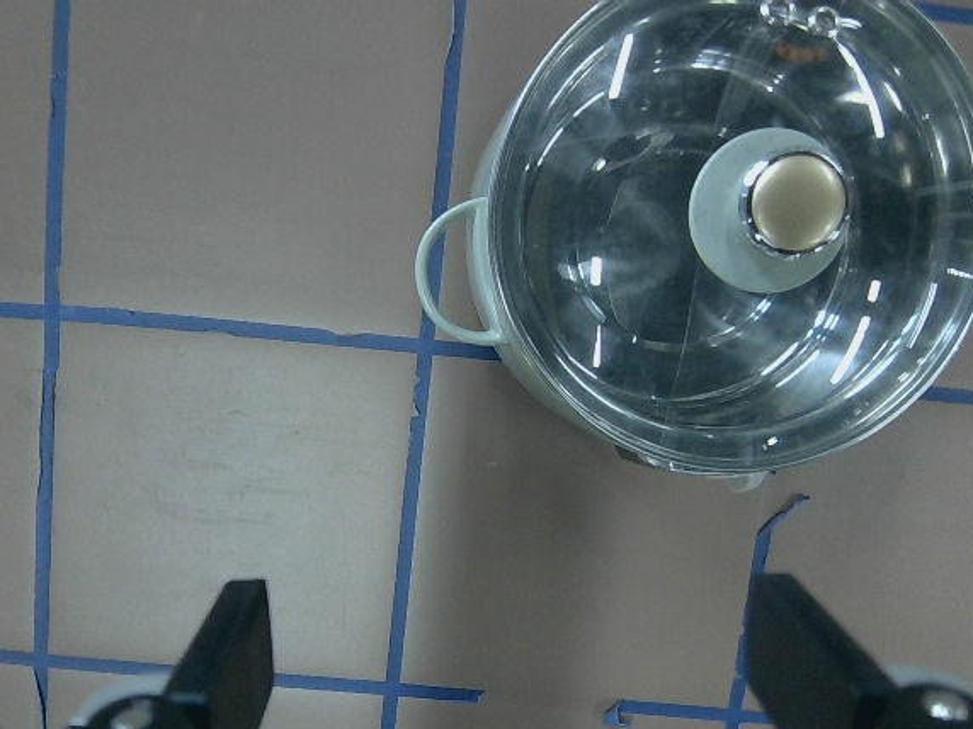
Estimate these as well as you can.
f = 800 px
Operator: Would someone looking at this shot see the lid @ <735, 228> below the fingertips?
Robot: no
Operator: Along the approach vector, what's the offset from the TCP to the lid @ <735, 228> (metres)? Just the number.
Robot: 0.189
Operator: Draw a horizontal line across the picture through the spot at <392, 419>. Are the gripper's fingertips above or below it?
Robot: below
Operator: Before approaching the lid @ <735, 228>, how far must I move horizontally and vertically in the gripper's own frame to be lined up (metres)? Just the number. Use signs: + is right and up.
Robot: [+0.102, +0.075]
